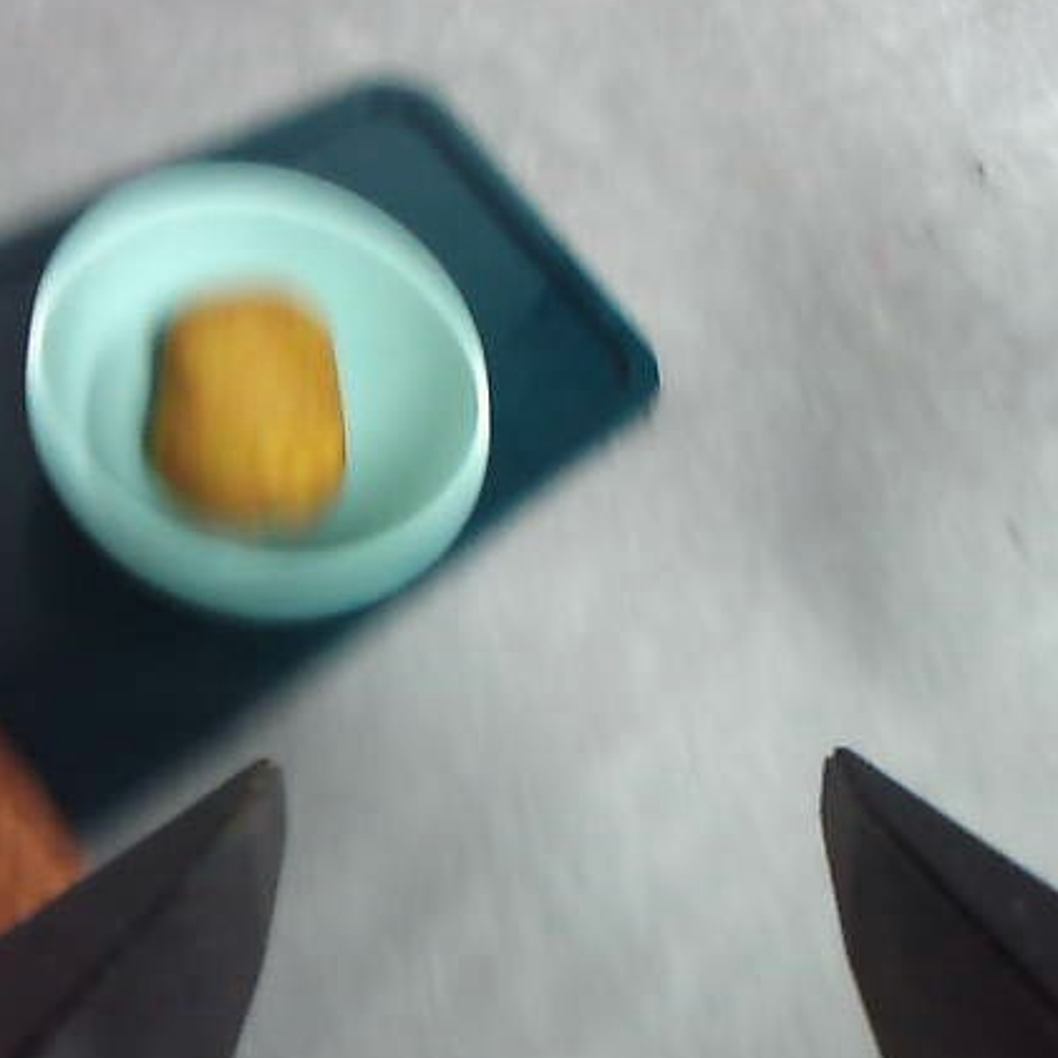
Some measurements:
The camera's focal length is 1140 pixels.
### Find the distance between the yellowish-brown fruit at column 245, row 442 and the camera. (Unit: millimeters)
320 mm

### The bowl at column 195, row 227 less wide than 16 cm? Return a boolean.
true

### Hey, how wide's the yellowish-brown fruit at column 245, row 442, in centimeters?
5.2 cm

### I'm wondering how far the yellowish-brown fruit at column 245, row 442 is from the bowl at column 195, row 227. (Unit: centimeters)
7.0 cm

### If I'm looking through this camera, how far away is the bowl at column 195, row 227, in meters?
0.339 m

